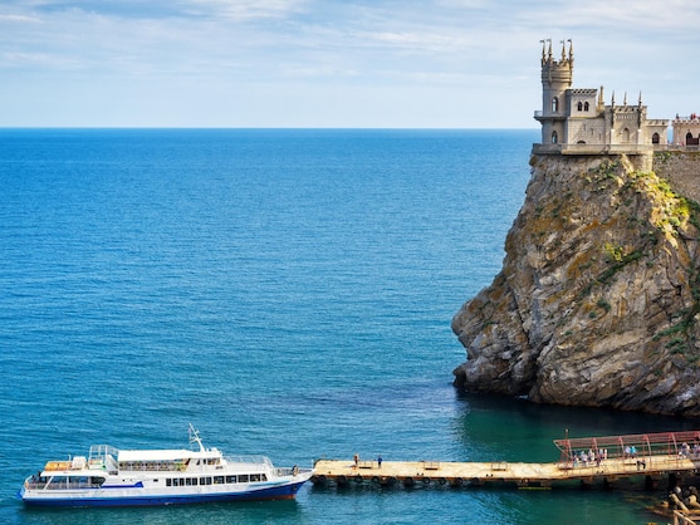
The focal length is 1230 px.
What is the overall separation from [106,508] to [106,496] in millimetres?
720

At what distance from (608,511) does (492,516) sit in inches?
301

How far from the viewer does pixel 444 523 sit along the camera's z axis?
76048 millimetres

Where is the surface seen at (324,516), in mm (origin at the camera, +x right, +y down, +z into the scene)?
(-1592, 16123, 78067)

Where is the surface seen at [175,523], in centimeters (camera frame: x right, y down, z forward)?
(-1093, 1631, 7709)

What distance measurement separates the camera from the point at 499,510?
259ft

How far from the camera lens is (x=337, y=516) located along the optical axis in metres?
77.8

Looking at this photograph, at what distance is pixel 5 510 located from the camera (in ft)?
252

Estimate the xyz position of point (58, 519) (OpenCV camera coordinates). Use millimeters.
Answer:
(-18265, 16100, 77235)

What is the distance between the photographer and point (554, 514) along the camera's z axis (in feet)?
259

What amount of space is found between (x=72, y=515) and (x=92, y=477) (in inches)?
112

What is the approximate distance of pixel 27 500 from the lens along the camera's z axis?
77928mm

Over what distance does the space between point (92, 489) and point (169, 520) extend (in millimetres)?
6001

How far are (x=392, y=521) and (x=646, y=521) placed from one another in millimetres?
15678

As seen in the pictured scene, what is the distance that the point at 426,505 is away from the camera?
79238 mm

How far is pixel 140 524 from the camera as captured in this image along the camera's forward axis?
76.5 meters

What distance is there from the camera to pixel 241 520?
257 feet

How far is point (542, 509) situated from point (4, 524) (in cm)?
3379
